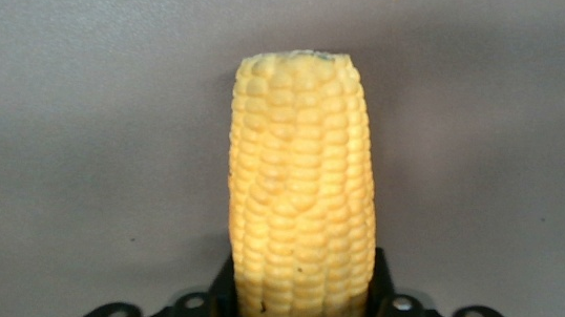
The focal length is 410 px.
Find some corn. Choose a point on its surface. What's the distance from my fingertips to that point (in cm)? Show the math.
Where the fingertips would meet: at (310, 270), depth ≈ 16.4 cm
Corn: at (300, 170), depth ≈ 11.3 cm
Forward = object depth − fingertip depth = 11.3 − 16.4 = -5.1 cm
Right of the fingertips ≈ 0.1 cm
Down from the fingertips ≈ -4.6 cm
Total distance = √(forward² + right² + down²) = √((-5.1)² + 0.1² + (-4.6)²) = 6.9 cm
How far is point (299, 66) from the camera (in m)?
0.11
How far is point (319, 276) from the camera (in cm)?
11.8
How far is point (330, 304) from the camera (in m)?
0.12
